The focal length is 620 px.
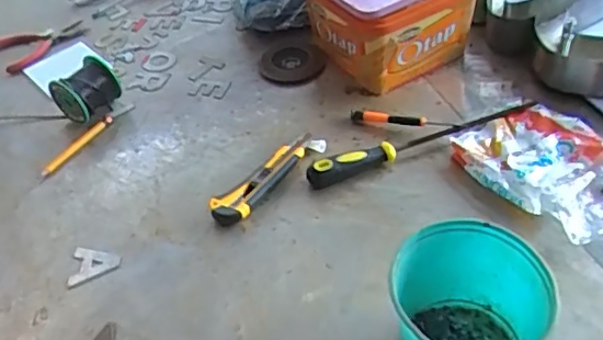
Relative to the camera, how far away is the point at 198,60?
0.920 m

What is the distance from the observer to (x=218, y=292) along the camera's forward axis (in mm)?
622

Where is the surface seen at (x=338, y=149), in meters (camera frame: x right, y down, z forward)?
(0.045, -0.025, 0.759)

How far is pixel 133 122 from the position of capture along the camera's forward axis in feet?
2.704

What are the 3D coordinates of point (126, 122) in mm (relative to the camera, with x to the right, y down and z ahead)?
(-233, -63, 822)

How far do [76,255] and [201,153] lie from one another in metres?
0.194

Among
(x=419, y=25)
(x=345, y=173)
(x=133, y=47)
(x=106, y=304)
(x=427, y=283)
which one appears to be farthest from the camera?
(x=133, y=47)

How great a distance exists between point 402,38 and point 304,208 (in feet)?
0.928

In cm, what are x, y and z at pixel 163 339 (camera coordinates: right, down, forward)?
(-13.2, 16.2, 59.2)

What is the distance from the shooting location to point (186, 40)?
3.153 ft

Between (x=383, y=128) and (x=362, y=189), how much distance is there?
0.370ft

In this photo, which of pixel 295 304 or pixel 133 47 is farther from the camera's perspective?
pixel 133 47

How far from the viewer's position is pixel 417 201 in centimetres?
69.8

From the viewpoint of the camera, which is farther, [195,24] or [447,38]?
[195,24]

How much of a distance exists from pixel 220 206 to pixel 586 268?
0.384m

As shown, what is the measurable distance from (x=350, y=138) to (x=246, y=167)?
0.137 m

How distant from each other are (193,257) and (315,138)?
21.4 centimetres

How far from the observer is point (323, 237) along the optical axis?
2.190ft

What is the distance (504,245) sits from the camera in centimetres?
51.9

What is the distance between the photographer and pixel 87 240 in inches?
27.03

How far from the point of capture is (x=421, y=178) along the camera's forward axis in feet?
2.383

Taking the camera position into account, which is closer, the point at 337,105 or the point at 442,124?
the point at 442,124

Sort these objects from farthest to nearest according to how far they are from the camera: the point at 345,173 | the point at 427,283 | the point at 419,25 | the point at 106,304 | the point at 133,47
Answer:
the point at 133,47 → the point at 419,25 → the point at 345,173 → the point at 106,304 → the point at 427,283
